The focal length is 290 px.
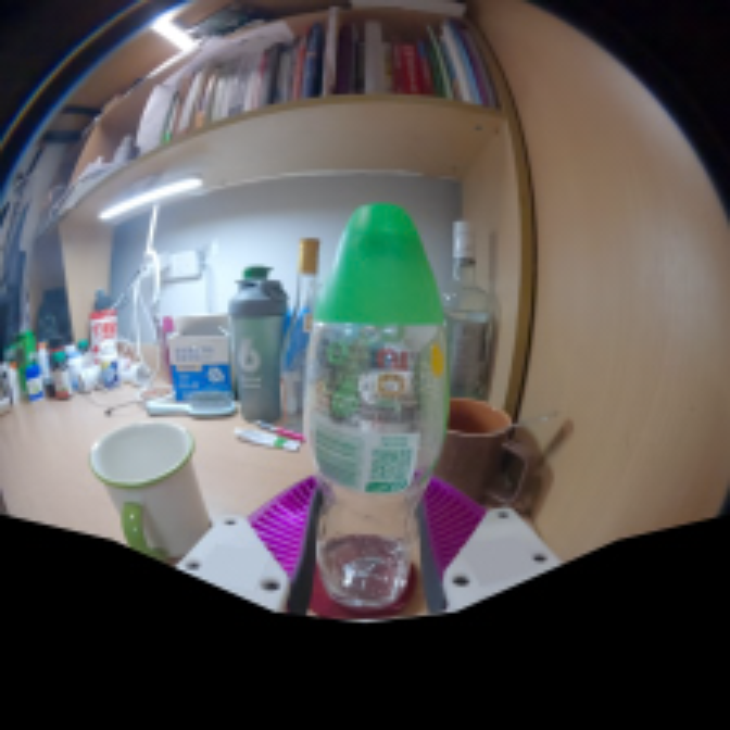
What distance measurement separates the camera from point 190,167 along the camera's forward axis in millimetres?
337

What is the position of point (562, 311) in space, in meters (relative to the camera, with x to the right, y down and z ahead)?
(0.190, -0.051, 0.223)

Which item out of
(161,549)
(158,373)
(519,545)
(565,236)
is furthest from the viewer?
(158,373)

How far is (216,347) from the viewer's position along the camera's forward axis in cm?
46.6

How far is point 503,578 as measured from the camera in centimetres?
5.6

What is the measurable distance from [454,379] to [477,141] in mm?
358

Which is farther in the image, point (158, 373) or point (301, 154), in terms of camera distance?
point (158, 373)

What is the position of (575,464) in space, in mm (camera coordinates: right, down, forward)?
(180, 87, 183)

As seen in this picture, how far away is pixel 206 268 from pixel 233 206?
182mm

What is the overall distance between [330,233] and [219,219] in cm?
31.7

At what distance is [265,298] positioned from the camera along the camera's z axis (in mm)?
380

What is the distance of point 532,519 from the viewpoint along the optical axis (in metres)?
0.225

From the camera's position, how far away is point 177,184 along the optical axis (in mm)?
341

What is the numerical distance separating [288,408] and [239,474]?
13.5cm

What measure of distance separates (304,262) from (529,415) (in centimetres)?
34.1

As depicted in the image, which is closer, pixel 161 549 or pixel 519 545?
pixel 519 545

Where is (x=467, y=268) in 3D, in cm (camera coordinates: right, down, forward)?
(13.6, -12.6, 34.7)

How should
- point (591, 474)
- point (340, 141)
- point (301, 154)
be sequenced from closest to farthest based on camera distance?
point (591, 474) < point (340, 141) < point (301, 154)

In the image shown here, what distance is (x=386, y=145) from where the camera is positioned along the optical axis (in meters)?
0.352

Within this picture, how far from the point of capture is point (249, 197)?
60.2 cm

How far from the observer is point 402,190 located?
1.896 ft

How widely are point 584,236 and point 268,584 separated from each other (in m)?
0.302

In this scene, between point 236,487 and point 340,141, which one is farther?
point 340,141
